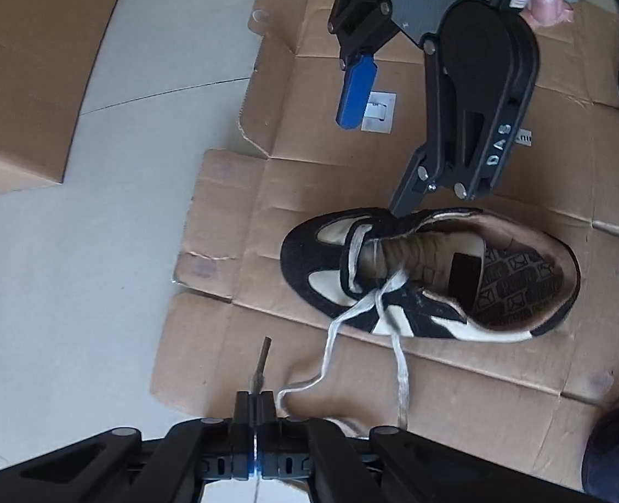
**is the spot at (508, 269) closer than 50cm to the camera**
yes

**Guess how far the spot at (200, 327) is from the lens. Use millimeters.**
396mm

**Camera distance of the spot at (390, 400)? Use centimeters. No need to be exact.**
34cm

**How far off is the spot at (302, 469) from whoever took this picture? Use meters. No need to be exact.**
0.10m

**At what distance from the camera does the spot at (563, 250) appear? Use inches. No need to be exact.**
9in

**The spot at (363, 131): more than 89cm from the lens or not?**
no

